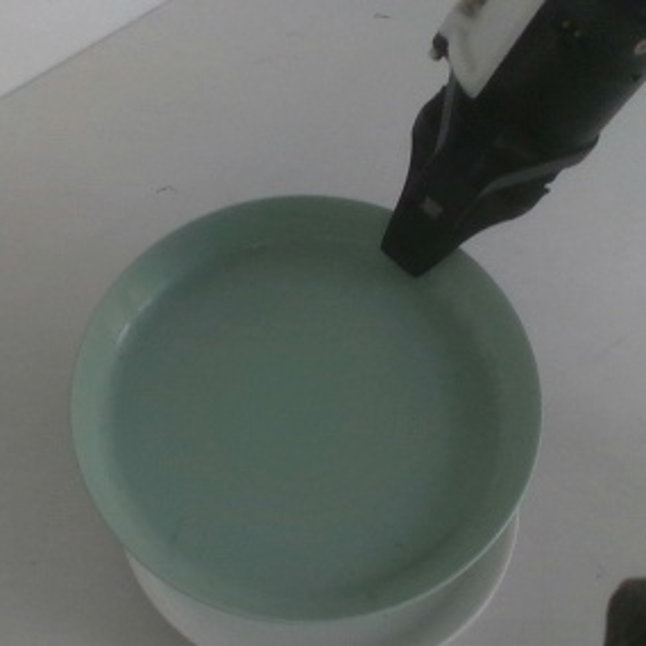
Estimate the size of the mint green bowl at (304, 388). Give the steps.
True size ≈ 18.1 cm
Edge pixels: (71, 409), (540, 409)
Apparent size = 540 − 71 = 469 px
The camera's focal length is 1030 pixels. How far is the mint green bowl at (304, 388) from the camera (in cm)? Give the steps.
Distance = focal length × true size / apparent size = 1030 × 18.1 / 469 = 39.8 cm
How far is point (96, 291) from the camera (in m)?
0.60
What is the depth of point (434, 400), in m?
0.42
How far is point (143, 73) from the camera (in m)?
0.71
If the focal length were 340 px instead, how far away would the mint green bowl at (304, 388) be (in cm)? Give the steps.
Distance = focal length × true size / apparent size = 340 × 18.1 / 469 = 13.1 cm
